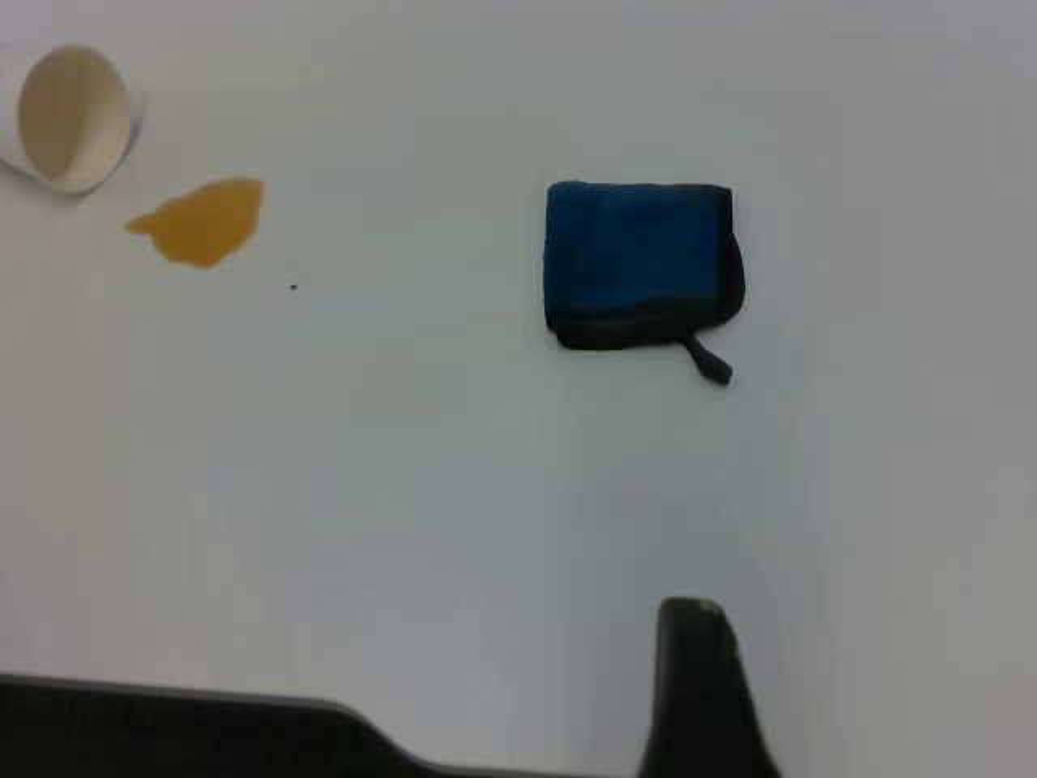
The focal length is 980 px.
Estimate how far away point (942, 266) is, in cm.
59.2
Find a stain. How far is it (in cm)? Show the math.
Location: (200, 221)
Opposite edges: (157, 249), (261, 197)
Apparent span = √((261 - 157)² + (249 - 197)²) = 116 px
Actual span ≈ 7.2 cm
Depth = focal length × actual span / apparent span = 980 × 7.2 / 116 = 60.8 cm
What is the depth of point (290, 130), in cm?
66.1
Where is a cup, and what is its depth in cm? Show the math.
Location: (73, 117)
Opposite edges: (70, 46), (70, 193)
Apparent span = 193 - 46 = 147 px
Actual span ≈ 8.9 cm
Depth = focal length × actual span / apparent span = 980 × 8.9 / 147 = 59.3 cm
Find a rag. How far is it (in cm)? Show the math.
Location: (640, 260)
Opposite edges: (542, 280), (743, 285)
Apparent span = √((743 - 542)² + (285 - 280)²) = 201 px
Actual span ≈ 11.8 cm
Depth = focal length × actual span / apparent span = 980 × 11.8 / 201 = 57.5 cm
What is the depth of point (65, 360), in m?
0.570
